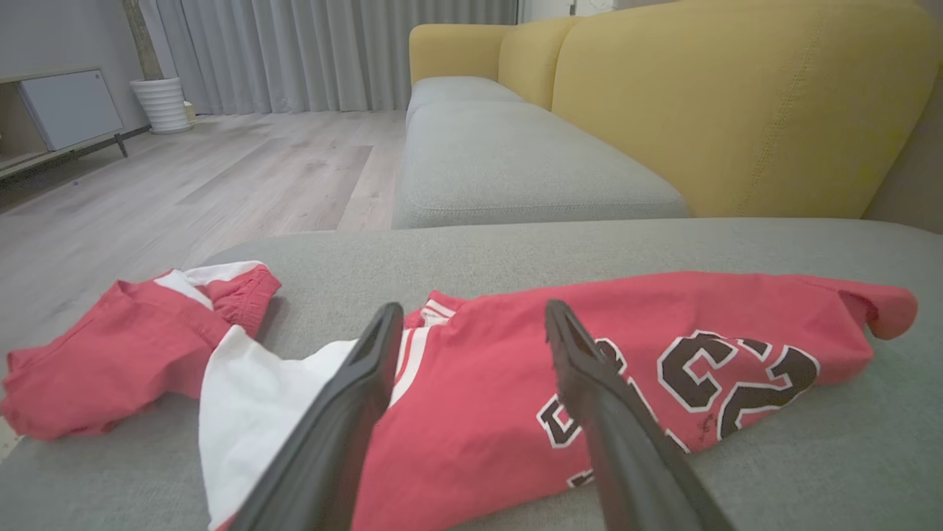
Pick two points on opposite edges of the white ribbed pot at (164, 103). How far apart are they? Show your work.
Physical size ≈ 27.9 cm
Edge pixels: (144, 109), (183, 99)
Apparent size = √((183 − 144)² + (109 − 99)²) = 40 px
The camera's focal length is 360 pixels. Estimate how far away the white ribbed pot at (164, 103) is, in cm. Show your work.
Depth = focal length × physical size ÷ apparent size = 360 × 27.9 ÷ 40 = 251.1 cm
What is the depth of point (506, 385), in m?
0.200
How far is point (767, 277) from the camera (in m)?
0.298
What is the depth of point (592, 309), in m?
0.240
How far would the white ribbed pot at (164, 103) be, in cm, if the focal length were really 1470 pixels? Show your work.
Depth = focal length × physical size ÷ apparent size = 1470 × 27.9 ÷ 40 = 1025.3 cm
